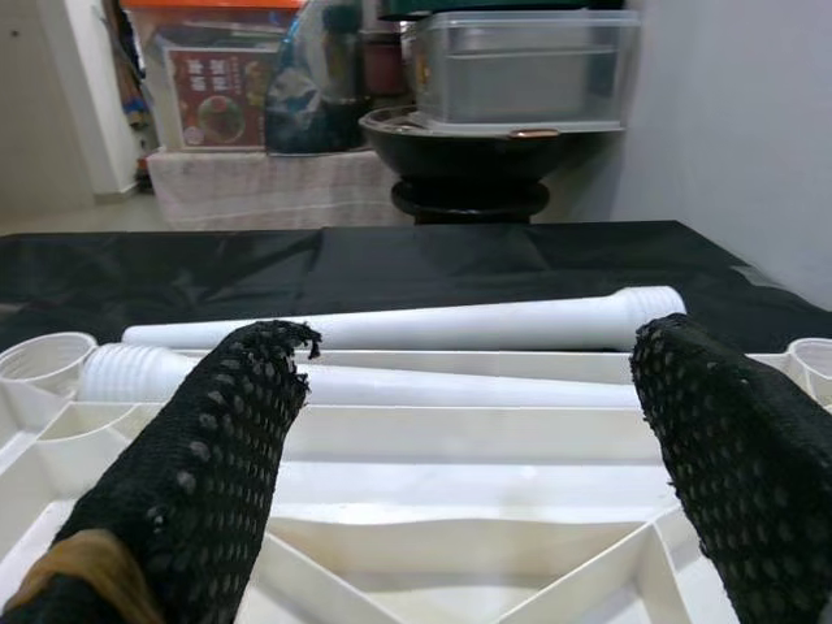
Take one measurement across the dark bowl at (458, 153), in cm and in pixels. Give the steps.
Real span ≈ 29.1 cm
Edges: (366, 137), (552, 170)
Span in the image = √((552 - 366)² + (170 - 137)²) = 189 px
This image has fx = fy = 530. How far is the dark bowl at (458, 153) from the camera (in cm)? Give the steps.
Distance = focal length × real span / span in the image = 530 × 29.1 / 189 = 81.6 cm
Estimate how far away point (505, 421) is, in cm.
26.7
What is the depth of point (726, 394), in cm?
7.3
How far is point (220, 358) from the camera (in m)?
0.077
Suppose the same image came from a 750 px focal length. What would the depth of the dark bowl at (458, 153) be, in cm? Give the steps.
Distance = focal length × real span / span in the image = 750 × 29.1 / 189 = 115.5 cm
